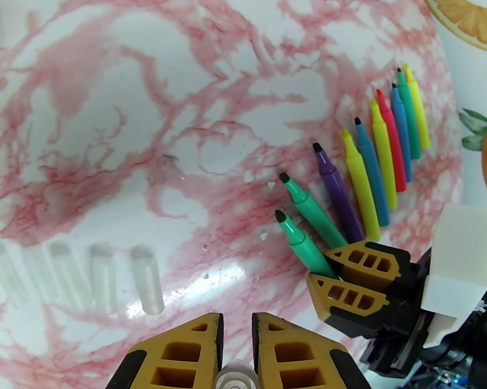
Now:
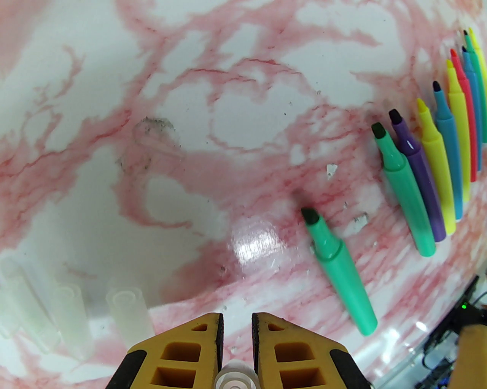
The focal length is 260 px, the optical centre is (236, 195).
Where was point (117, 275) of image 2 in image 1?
[140, 249]
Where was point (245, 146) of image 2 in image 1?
[218, 172]
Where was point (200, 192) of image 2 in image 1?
[192, 197]
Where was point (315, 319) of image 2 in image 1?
[271, 292]
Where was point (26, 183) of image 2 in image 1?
[85, 188]
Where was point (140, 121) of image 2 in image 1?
[161, 156]
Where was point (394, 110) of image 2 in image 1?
[316, 143]
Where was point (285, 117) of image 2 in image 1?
[240, 155]
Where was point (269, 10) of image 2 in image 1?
[232, 89]
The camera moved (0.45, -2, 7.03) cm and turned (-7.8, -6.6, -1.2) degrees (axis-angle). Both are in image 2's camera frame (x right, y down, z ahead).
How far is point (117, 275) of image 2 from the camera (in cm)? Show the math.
Match in image 1: (140, 249)
Lens distortion: too large to triangulate
Depth by eye ~ 9.0 cm
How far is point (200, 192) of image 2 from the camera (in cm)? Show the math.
Match in image 1: (192, 197)
Lens distortion: small
With the camera's turn undone = (192, 197) rotated by (7.8, 6.6, 1.2) degrees = (222, 161)
Disparity in y = 161 - 192 = -31 px
Pixels from centre = 161 - 195 = -34 px
Depth = (focal length * move down - pixels from centre * move ahead) / disparity = (260 * (-2) - (-34) * 7.03) / (-31) = (-520 - (-239.02)) / (-31) = -280.98 / (-31) = 9.1 cm
